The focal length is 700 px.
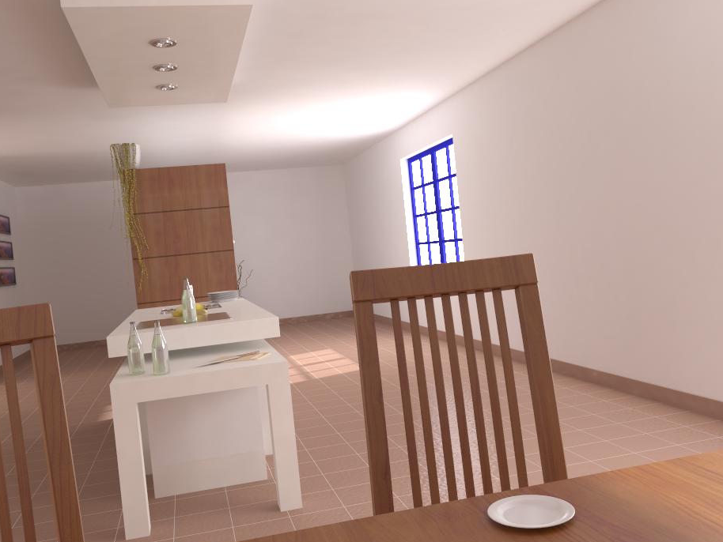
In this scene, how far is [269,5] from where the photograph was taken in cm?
389

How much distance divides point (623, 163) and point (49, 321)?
13.0 ft

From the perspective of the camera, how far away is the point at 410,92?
6.48 m

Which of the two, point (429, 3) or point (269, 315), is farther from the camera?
point (429, 3)

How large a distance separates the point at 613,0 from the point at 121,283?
842 cm

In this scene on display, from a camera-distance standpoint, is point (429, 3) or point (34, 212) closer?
point (429, 3)

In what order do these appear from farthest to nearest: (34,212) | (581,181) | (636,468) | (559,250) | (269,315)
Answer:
(34,212) → (559,250) → (581,181) → (269,315) → (636,468)

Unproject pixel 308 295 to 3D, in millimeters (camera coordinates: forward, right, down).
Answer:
(11374, -867, 404)

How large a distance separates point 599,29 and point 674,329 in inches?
76.1

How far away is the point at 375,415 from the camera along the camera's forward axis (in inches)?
47.2

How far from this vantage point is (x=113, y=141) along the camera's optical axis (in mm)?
7422

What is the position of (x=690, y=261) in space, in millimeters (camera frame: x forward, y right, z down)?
(3894, 1815, -55)

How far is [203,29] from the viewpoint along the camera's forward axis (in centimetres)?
376

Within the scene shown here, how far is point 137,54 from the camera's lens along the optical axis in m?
4.07

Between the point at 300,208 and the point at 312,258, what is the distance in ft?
2.73

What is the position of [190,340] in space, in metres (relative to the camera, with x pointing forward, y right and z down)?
(3.40, -0.83, 0.34)

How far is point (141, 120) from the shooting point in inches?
257

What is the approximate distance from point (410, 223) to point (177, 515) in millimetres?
5957

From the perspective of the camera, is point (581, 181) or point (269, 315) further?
point (581, 181)

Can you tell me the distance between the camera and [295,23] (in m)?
4.23

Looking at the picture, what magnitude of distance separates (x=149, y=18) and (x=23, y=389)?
197 inches

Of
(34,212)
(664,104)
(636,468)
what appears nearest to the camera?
(636,468)

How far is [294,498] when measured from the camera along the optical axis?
3.05m
